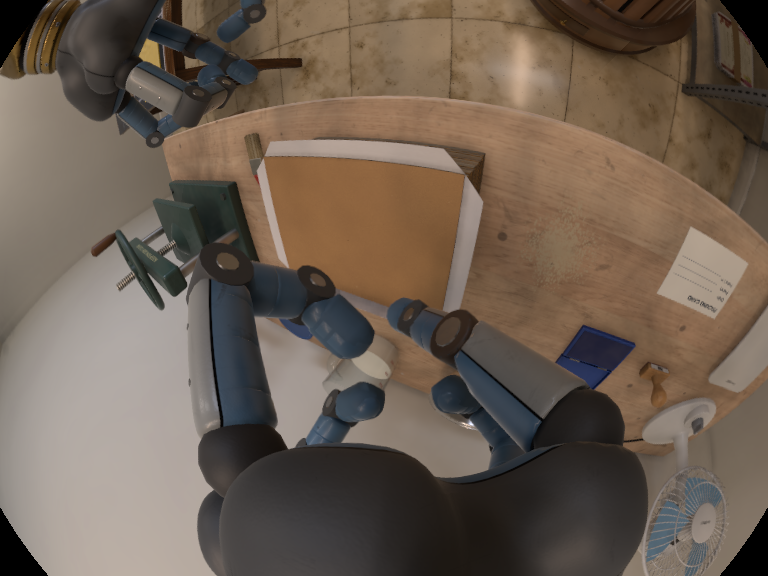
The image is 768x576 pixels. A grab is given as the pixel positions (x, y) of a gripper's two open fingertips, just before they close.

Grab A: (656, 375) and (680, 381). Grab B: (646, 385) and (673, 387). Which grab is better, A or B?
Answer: B

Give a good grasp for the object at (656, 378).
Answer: [[644, 391], [669, 389]]

